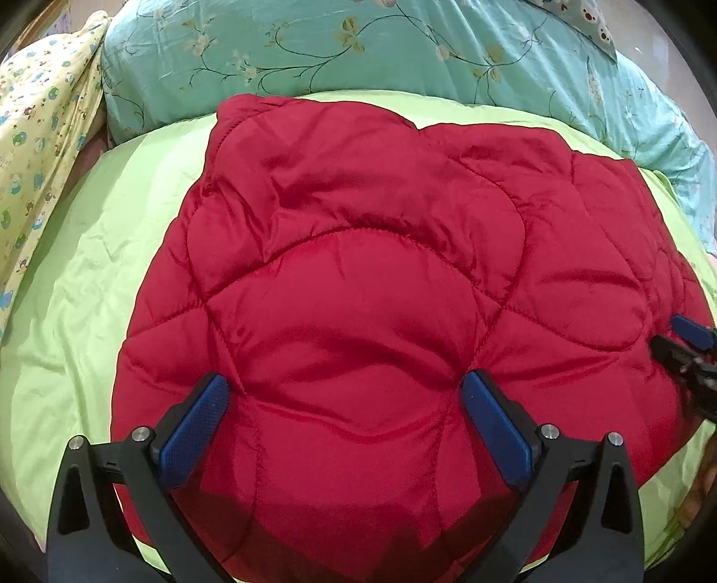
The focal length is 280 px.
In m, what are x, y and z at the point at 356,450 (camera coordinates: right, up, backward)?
(0.004, -0.059, -0.091)

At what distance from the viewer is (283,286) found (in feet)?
0.367

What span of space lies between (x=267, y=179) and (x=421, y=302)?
0.318 ft

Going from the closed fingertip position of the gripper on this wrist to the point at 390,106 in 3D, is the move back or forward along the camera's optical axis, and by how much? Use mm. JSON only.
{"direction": "forward", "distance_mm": 234}

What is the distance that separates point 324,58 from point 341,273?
0.443 metres

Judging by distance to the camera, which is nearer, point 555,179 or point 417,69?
point 555,179

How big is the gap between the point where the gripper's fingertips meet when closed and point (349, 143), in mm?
115

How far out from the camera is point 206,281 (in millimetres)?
114

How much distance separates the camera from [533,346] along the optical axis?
0.324ft

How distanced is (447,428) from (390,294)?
6.0cm

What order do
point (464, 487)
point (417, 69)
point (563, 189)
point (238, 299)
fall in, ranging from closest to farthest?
point (464, 487), point (238, 299), point (563, 189), point (417, 69)

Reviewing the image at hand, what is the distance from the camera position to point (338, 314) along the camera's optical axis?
0.343 ft

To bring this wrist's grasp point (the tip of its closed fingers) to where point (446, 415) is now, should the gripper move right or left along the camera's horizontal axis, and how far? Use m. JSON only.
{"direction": "right", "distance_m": 0.041}

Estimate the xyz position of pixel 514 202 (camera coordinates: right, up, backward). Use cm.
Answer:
(9.8, 5.2, -13.3)

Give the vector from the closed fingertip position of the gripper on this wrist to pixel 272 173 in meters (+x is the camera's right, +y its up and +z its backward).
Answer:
(-0.038, 0.096, 0.000)

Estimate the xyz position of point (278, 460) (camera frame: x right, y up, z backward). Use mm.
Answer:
(-26, -65, -90)

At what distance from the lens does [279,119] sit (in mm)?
144

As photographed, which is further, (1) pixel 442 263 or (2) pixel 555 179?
(2) pixel 555 179

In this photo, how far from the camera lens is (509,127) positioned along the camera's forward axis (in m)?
0.163

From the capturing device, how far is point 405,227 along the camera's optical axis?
119 mm

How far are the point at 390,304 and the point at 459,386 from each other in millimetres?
45

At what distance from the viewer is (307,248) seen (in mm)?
119

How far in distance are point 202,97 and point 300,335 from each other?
0.534m

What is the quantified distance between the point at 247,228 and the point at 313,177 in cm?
4.0

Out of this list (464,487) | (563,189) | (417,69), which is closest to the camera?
(464,487)

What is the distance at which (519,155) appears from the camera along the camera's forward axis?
5.98 inches
